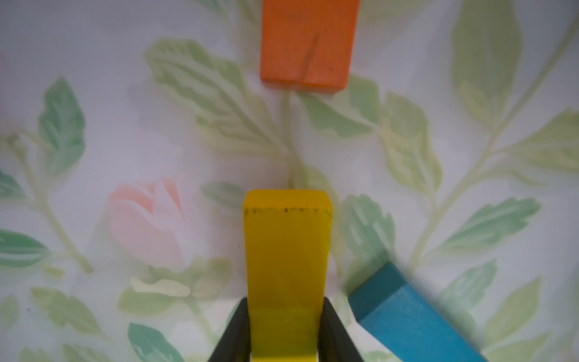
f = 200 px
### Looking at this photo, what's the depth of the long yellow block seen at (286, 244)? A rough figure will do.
About 7 cm

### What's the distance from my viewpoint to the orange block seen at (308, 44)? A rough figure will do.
About 6 cm

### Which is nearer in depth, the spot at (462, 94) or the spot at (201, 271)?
The spot at (462, 94)

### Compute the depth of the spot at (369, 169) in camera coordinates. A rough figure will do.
About 9 cm

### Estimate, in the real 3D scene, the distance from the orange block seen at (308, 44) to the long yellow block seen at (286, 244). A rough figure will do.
About 6 cm

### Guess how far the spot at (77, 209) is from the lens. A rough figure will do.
About 9 cm

